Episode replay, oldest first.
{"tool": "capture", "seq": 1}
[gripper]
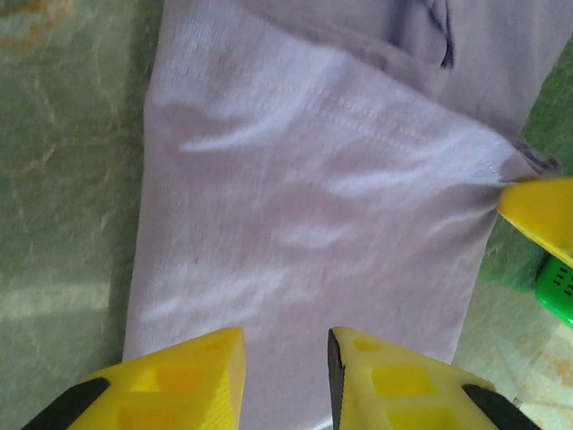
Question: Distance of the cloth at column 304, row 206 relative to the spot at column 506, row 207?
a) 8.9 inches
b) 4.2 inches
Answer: b

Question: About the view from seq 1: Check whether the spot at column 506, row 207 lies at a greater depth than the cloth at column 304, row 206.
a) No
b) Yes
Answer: b

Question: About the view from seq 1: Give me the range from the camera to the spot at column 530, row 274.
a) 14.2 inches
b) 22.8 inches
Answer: a

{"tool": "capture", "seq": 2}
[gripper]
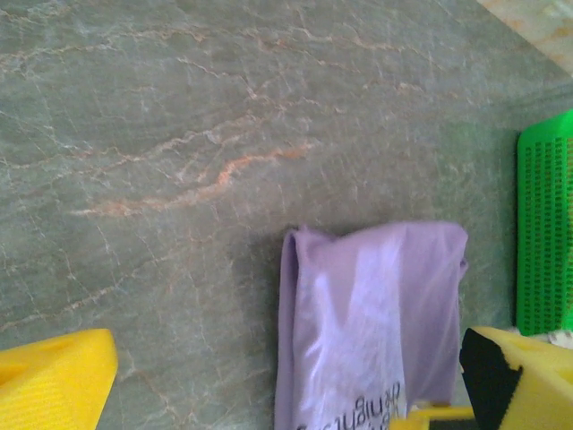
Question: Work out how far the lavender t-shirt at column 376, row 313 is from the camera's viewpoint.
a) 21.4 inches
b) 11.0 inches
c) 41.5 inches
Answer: b

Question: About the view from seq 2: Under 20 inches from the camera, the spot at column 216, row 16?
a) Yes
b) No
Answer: a

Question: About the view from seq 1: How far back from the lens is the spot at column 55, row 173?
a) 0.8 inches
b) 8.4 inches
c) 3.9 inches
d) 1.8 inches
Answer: c

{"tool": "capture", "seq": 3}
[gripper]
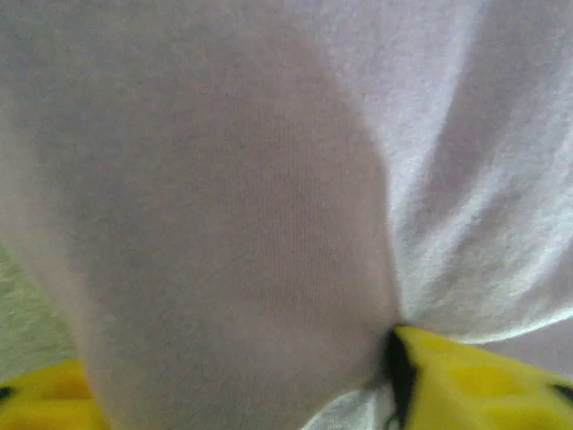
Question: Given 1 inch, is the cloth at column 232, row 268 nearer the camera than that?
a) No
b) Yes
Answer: a

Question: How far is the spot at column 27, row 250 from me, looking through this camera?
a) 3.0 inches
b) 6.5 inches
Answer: a

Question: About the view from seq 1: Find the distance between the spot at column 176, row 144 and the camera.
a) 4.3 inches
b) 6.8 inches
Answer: a

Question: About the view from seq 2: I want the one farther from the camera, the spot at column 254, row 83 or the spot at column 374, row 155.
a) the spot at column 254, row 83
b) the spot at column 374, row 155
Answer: b

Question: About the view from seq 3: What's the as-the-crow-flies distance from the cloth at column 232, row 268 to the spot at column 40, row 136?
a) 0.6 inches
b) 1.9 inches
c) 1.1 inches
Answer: b

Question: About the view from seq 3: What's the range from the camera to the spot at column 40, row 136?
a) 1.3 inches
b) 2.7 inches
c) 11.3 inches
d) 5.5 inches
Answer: b

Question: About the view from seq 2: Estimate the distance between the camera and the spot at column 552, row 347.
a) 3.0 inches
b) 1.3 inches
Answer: a

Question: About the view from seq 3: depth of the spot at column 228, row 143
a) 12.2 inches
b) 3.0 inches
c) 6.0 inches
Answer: b

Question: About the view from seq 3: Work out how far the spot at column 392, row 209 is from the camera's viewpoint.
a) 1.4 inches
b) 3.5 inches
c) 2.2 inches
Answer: b

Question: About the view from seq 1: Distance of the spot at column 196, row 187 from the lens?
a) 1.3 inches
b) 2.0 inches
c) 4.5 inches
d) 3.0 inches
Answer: c

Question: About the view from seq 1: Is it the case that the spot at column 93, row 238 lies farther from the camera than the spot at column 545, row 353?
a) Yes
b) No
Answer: b

